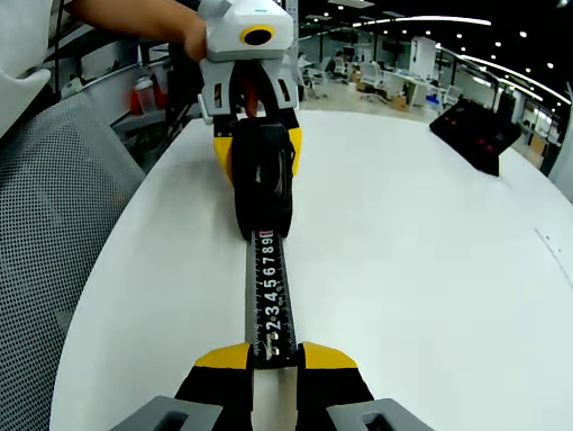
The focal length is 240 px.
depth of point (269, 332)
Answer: Close to 11.6 cm.
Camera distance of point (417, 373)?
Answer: That's 10.7 cm.
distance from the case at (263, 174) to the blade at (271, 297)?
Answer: ~8.8 cm
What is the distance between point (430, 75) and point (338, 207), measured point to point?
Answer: I'd say 585.5 cm.
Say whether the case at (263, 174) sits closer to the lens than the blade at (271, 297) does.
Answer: no
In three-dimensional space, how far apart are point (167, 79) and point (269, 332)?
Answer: Roughly 125.5 cm.
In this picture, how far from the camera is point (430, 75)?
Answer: I'd estimate 396.0 cm.
